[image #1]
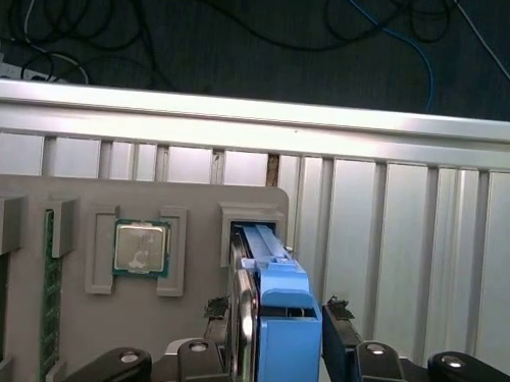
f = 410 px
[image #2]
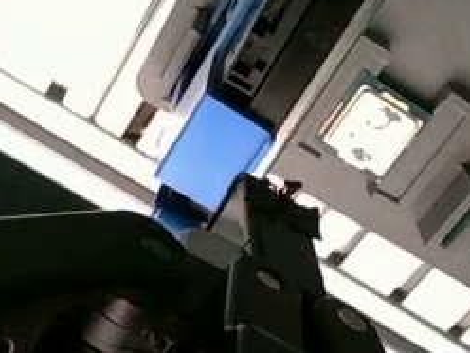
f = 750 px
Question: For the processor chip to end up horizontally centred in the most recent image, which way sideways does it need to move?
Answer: left

